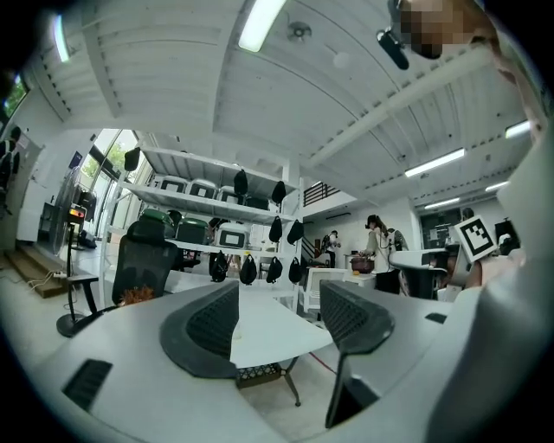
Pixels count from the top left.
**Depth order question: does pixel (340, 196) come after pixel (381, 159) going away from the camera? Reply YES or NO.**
YES.

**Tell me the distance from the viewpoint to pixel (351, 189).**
Approximately 3.13 m.

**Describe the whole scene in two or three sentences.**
This is a wide fisheye view of a bright indoor workspace with a white beamed ceiling and strip lights. White shelves hold bins, with black bags hanging from them, and a black office chair stands to the left. Several people are around tables in the background on the right, and two dark gripper fingers reach into the foreground.

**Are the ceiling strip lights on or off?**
The ceiling strip lights are on.

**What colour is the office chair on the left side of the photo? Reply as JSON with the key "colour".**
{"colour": "black"}

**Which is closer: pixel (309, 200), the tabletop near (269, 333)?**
The tabletop near (269, 333).

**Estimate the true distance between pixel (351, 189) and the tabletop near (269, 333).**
Approximately 3.53 m.

